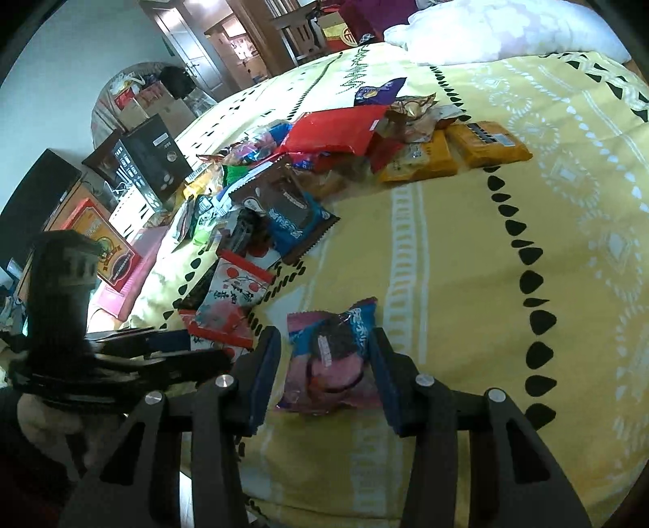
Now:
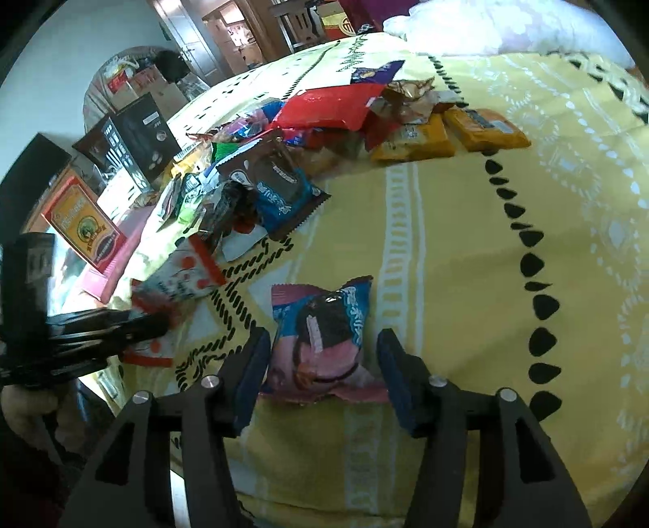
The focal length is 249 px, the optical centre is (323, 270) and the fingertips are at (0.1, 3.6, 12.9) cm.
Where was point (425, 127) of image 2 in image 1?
[428, 146]
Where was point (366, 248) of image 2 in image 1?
[374, 271]
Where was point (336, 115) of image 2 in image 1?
[342, 139]
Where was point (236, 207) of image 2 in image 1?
[252, 234]
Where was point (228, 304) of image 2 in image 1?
[246, 326]
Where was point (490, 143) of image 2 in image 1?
[492, 158]
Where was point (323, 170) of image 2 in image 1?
[332, 193]
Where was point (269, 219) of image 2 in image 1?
[282, 244]
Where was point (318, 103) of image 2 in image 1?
[324, 127]
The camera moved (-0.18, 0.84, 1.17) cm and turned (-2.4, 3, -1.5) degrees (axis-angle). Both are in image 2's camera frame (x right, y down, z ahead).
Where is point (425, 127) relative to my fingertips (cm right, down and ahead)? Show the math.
In image 1: (428, 146)
Lens distortion: too large to triangulate
Depth ≈ 19.6 cm
Right of the camera ≈ 9.7 cm
Down from the camera ≈ -13.6 cm
Offset = (right, down, depth) − fingertips = (9.7, -13.6, 19.6) − (0.1, 3.6, 12.9) = (9.6, -17.2, 6.7) cm
Between the fingers? no
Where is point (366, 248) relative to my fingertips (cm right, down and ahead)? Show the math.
In image 1: (374, 271)
Lens distortion: small
With the camera's turn undone = (374, 271) rotated by (2.4, -3, 1.5) degrees = (361, 262)
Parallax in y = 262 − 248 = 14 px
Pixels from centre = 262 − 270 = -8 px
Depth = (focal length × move down − pixels from centre × move ahead) ÷ parallax = (249 × 0.84 − (-8) × 1.17) ÷ 14 = (209.16 − (-9.36)) ÷ 14 = 218.52 ÷ 14 = 15.6 cm
Right of the camera = (x − centre x) × depth ÷ focal length = (366 − 323) × 15.6 ÷ 249 = 2.7 cm
Down from the camera = (y − centre y) × depth ÷ focal length = (248 − 270) × 15.6 ÷ 249 = -1.4 cm
Offset = (right, down, depth) − fingertips = (2.7, -1.4, 15.6) − (0.1, 3.6, 12.9) = (2.6, -5.0, 2.7) cm
Between the fingers? no
